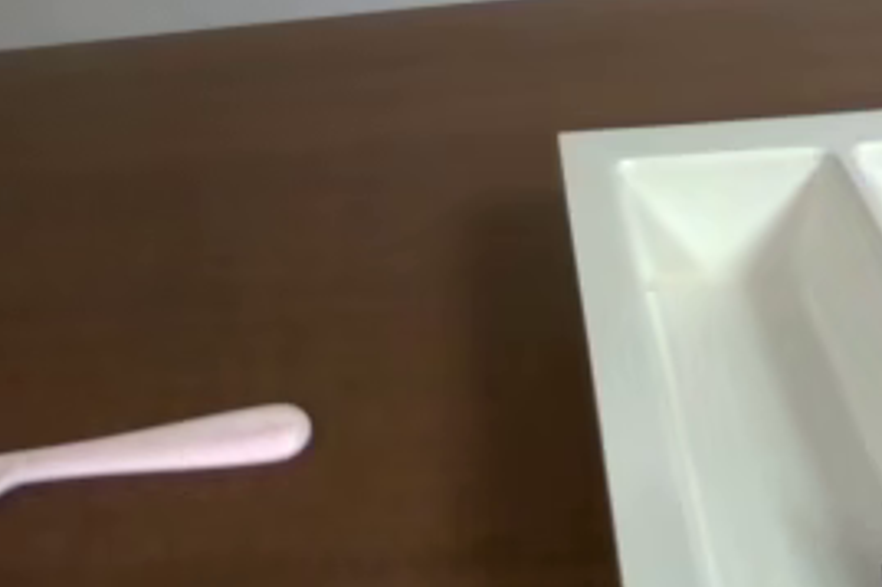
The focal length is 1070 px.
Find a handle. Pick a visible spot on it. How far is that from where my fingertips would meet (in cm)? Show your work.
Where the fingertips would meet: pixel (387, 527), depth ≈ 9.5 cm
Handle: pixel (244, 437), depth ≈ 33.2 cm
Forward = object depth − fingertip depth = 33.2 − 9.5 = 23.7 cm
Right of the fingertips ≈ -4.7 cm
Down from the fingertips ≈ 5.6 cm
Distance = √(forward² + right² + down²) = √(23.7² + (-4.7)² + 5.6²) = 24.8 cm
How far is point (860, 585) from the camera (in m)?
0.266
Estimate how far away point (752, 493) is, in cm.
29.5
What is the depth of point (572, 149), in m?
0.367
